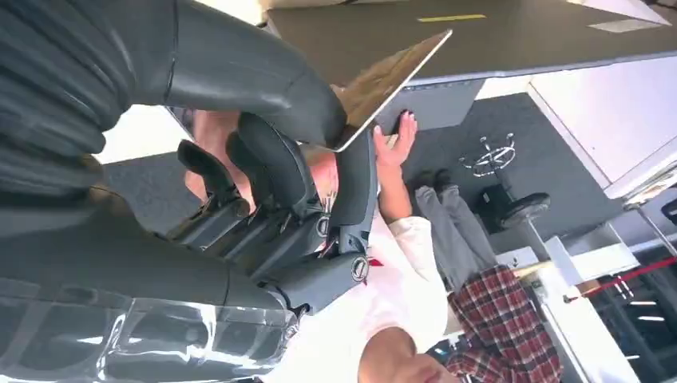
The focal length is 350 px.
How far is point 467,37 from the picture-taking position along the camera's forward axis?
30.3 centimetres

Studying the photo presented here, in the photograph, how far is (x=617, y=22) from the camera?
0.332 metres

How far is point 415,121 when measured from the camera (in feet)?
2.108

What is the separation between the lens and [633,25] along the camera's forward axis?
1.063 ft

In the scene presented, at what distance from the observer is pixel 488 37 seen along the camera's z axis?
301 mm

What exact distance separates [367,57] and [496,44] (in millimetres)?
114

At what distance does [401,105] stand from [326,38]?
31.8cm

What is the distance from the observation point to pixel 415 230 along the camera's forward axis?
2.883 ft

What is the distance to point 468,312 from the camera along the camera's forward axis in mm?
1904

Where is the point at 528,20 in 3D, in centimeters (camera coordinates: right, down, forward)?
(19.0, -17.5, 34.4)

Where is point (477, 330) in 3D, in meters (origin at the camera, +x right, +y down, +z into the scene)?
(0.750, 0.746, 1.874)

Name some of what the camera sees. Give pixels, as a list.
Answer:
- thin tan card (392, 76)

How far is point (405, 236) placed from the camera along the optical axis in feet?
2.867

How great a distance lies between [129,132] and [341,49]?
15.00 inches
